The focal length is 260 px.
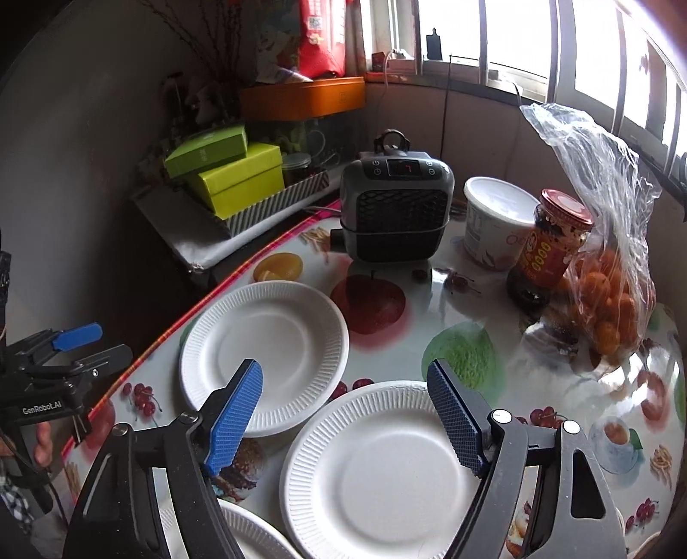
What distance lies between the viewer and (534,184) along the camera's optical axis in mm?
378

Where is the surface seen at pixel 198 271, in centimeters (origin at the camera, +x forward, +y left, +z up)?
(37.3, 22.8, 3.2)

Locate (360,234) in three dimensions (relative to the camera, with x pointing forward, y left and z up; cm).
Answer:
(27.2, -1.8, 6.1)

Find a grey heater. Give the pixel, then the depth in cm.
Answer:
(395, 211), 25.1 cm

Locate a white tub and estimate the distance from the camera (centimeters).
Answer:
[494,224], 26.3 centimeters

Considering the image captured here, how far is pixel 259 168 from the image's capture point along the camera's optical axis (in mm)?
409

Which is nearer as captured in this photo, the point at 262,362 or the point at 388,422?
the point at 388,422

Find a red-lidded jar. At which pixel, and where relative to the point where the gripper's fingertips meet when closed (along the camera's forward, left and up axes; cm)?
[550,250], offset (7.4, -20.7, 7.9)

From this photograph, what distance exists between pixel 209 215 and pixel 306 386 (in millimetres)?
372

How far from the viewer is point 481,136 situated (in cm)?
40.3

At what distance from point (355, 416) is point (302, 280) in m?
0.177

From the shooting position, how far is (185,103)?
612mm

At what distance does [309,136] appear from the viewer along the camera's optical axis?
1.556 ft

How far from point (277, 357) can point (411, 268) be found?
0.189 m

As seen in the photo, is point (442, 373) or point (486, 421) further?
point (442, 373)

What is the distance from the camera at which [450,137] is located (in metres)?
0.449

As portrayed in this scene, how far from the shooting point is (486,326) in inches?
10.00

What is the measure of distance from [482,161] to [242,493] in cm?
62.8

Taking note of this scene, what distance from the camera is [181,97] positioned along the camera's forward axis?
1.981 feet

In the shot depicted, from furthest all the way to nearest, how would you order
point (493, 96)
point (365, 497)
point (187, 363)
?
1. point (493, 96)
2. point (187, 363)
3. point (365, 497)
